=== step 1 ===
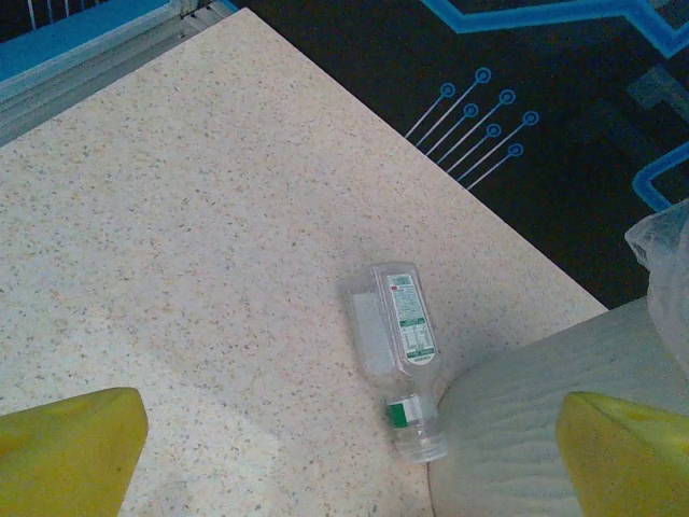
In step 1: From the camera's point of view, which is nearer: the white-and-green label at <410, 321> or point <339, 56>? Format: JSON {"result": "white-and-green label at <410, 321>"}
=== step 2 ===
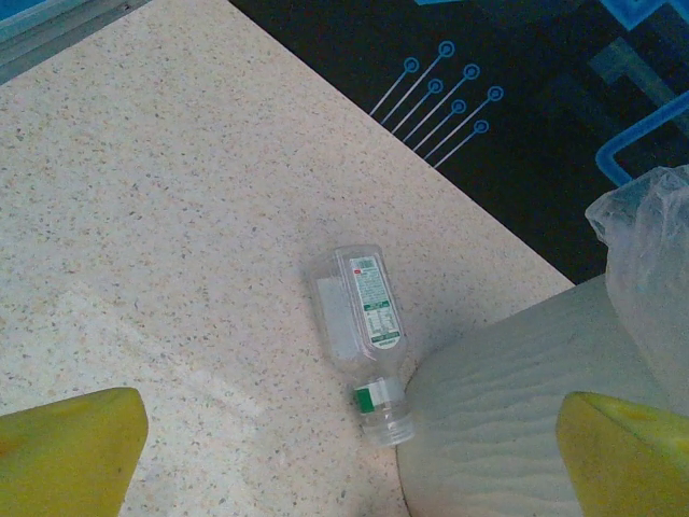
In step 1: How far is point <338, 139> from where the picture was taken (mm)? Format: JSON {"result_mm": 491}
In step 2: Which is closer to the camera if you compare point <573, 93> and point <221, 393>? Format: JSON {"result": "point <221, 393>"}
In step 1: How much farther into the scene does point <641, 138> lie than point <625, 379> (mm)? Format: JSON {"result_mm": 204}
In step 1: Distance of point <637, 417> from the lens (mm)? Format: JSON {"result_mm": 76}
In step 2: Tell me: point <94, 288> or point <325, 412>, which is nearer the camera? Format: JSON {"result": "point <94, 288>"}
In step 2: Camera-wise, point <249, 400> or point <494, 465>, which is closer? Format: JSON {"result": "point <494, 465>"}
